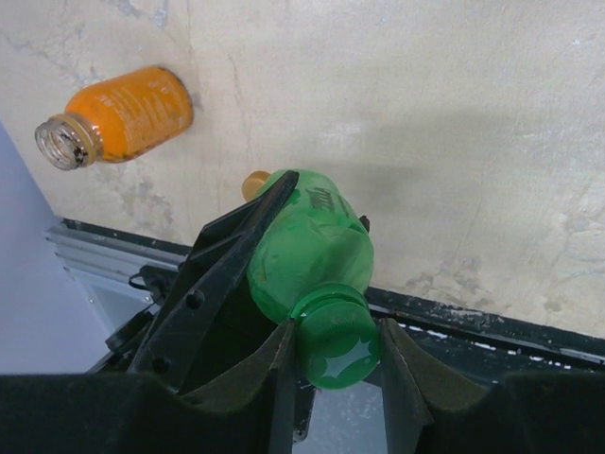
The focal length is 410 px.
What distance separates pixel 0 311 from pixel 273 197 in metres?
0.60

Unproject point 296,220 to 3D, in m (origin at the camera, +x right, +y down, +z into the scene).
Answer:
(-0.002, -0.003, 0.196)

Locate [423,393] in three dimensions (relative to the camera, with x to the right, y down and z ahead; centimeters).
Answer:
(2.2, 3.1, 7.3)

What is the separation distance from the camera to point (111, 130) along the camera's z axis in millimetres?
325

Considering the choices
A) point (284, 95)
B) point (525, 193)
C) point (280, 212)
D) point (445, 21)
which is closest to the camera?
point (280, 212)

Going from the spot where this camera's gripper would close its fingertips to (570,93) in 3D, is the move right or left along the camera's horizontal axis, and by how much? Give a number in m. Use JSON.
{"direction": "right", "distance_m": 0.148}

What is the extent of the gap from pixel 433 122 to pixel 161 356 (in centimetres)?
22.5

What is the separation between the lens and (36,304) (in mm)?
672

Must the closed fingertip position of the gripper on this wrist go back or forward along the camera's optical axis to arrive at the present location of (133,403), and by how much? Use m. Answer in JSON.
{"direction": "back", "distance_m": 0.112}

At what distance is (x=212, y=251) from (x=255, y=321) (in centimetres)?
4.8

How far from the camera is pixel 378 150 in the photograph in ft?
1.04

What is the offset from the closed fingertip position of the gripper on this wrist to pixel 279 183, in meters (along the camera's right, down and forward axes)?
(-0.025, -0.060, 0.070)

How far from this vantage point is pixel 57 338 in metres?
0.71

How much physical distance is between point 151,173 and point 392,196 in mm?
280

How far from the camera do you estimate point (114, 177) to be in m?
0.51

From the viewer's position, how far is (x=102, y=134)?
32.4 cm

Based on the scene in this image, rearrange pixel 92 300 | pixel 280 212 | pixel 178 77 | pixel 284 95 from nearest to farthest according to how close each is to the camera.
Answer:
1. pixel 280 212
2. pixel 284 95
3. pixel 178 77
4. pixel 92 300

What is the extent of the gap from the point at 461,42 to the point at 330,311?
7.92 inches

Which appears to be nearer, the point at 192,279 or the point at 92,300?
the point at 192,279

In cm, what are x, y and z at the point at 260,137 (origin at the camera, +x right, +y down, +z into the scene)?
(-3.6, -7.9, 36.9)

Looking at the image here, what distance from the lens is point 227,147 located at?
0.40 m

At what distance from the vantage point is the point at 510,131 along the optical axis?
0.855 feet

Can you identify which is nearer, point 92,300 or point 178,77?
point 178,77

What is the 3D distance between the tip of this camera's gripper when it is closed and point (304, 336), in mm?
14

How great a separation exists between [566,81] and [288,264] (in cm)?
19.9

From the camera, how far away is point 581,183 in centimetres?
25.5

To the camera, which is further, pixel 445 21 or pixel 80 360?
pixel 80 360
